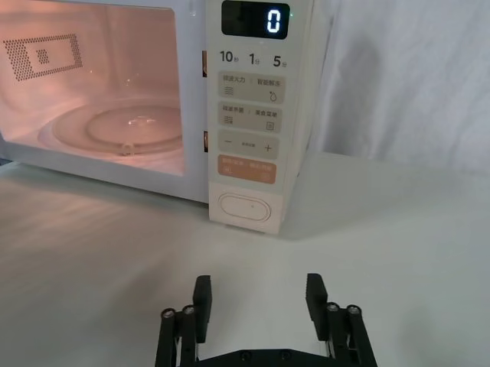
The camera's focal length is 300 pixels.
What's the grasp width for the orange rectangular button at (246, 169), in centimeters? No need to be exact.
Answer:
~2 cm.
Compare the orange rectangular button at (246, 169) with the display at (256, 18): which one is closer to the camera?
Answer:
The display.
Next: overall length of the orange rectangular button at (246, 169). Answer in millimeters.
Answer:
~58 mm.
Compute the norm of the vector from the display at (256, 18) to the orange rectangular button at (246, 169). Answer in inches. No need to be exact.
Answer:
~5 in.
